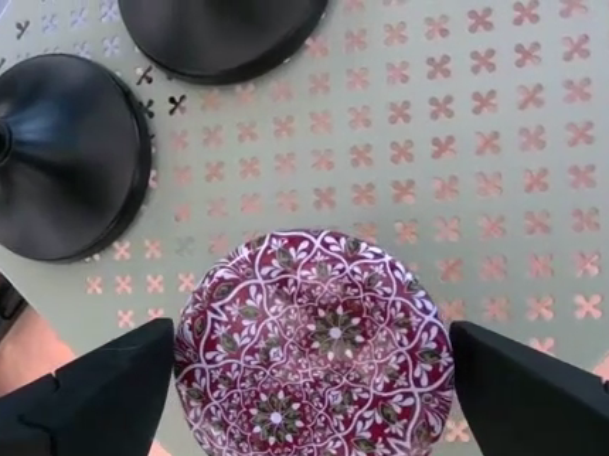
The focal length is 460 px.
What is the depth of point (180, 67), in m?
0.136
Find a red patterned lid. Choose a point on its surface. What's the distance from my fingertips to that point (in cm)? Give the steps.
Where the fingertips would meet: pixel (308, 339), depth ≈ 11.0 cm
Red patterned lid: pixel (313, 366), depth ≈ 9.2 cm
Forward = object depth - fingertip depth = 9.2 - 11.0 = -1.8 cm
Right of the fingertips ≈ -0.1 cm
Down from the fingertips ≈ 0.2 cm
Straight-line distance = √(forward² + right² + down²) = √((-1.8)² + (-0.1)² + 0.2²) = 1.8 cm
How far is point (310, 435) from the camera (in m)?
0.092
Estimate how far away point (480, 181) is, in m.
0.124
